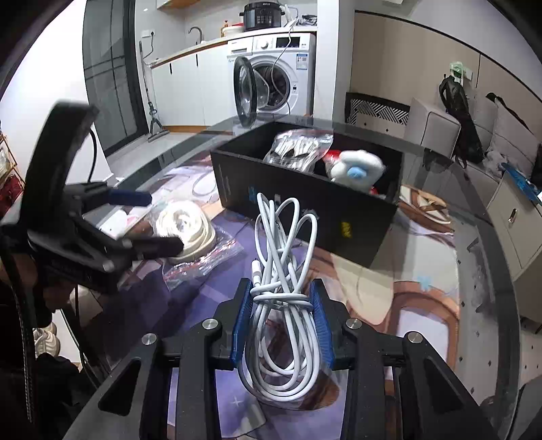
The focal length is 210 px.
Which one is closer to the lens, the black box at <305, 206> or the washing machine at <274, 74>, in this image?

black box

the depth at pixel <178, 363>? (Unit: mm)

61

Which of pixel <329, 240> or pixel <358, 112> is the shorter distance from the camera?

pixel <329, 240>

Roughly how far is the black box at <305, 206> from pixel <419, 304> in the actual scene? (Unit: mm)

135

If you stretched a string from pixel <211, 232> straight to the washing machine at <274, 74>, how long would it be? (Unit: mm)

1280

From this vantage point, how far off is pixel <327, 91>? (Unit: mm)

1007

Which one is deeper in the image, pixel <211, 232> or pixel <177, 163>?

pixel <177, 163>

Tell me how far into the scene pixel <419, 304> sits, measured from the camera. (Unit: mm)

146

